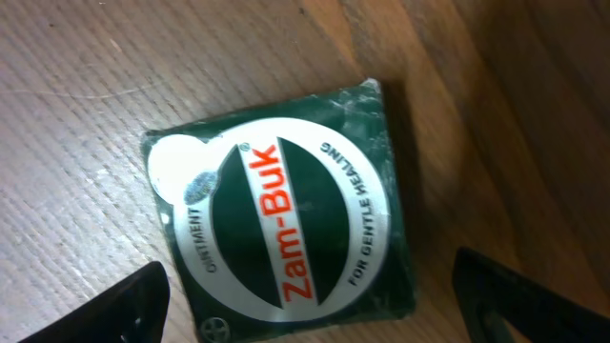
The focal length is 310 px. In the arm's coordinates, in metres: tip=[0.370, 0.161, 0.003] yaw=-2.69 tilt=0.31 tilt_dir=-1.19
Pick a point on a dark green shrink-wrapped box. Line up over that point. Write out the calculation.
Dark green shrink-wrapped box: at (272, 175)
Spot straight below the gripper: (301, 283)
Error right in the picture ≈ -0.008 m
Error up in the picture ≈ 0.035 m
Picture right, in the arm's axes = (cos(yaw), sin(yaw)) = (cos(-2.69), sin(-2.69)) = (-0.900, -0.436)
Picture up, in the arm's axes = (-sin(yaw), cos(yaw)) = (0.436, -0.900)
Move = error right × picture right + error up × picture up = -0.008 × (-0.900, -0.436) + 0.035 × (0.436, -0.900) = (0.022, -0.028) m
Target = tip + move = (0.370, 0.161) + (0.022, -0.028) = (0.392, 0.133) m
Length of the move = √(0.022² + (-0.028)²) = 0.036 m
Lined up before moving (within 0.02 m)? 0.036 ≥ 0.02, so no
